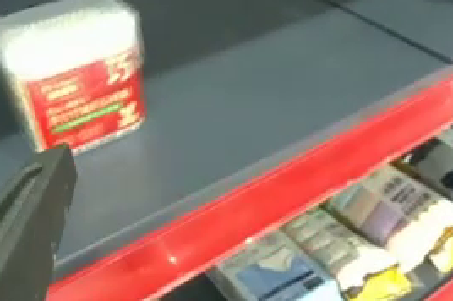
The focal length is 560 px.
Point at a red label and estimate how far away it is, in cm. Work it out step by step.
Position in the image: (85, 103)
Edges: (33, 122), (140, 87)
Size in the image = √((140 − 33)² + (122 − 87)²) = 113 px
Actual size ≈ 7.7 cm
Distance from the camera = focal length × actual size ÷ size in the image = 560 × 7.7 ÷ 113 = 38.2 cm
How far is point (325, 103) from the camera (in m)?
0.438
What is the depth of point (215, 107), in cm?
44.2
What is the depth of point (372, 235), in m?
0.860
